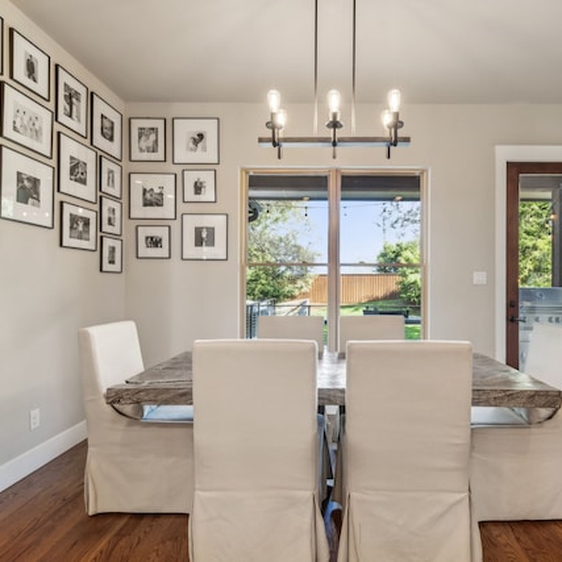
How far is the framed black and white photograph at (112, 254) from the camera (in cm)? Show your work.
Edges: (110, 236), (110, 273)
Actual size ~ 29.2 cm
Apparent size = 273 - 236 = 37 px
Focal length ~ 430 px
Depth = focal length * actual size / apparent size = 430 * 29.2 / 37 = 339.4 cm
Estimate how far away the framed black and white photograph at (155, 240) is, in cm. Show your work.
Edges: (136, 242), (170, 242)
Actual size ~ 28.9 cm
Apparent size = 170 - 136 = 34 px
Depth = focal length * actual size / apparent size = 430 * 28.9 / 34 = 365.5 cm
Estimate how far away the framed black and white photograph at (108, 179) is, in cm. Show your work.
Edges: (110, 158), (110, 196)
Actual size ~ 29.8 cm
Apparent size = 196 - 158 = 38 px
Depth = focal length * actual size / apparent size = 430 * 29.8 / 38 = 337.2 cm
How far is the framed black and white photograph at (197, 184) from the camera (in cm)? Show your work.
Edges: (182, 186), (216, 186)
Actual size ~ 28.5 cm
Apparent size = 216 - 182 = 34 px
Depth = focal length * actual size / apparent size = 430 * 28.5 / 34 = 360.4 cm
